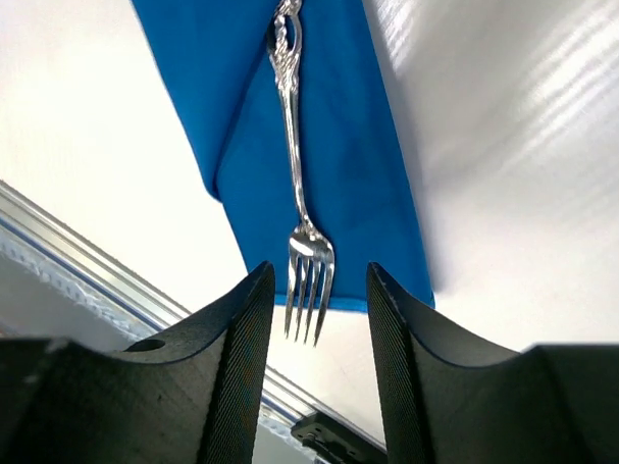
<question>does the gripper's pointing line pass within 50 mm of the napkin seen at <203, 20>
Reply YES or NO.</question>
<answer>NO</answer>
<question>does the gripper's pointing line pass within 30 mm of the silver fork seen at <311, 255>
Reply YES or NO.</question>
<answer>NO</answer>
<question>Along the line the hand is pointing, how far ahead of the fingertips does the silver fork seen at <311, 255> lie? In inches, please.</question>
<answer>Roughly 1.5 in ahead of the tips.</answer>
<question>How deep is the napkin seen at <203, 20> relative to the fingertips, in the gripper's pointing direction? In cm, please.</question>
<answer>That'd be 7.2 cm.</answer>
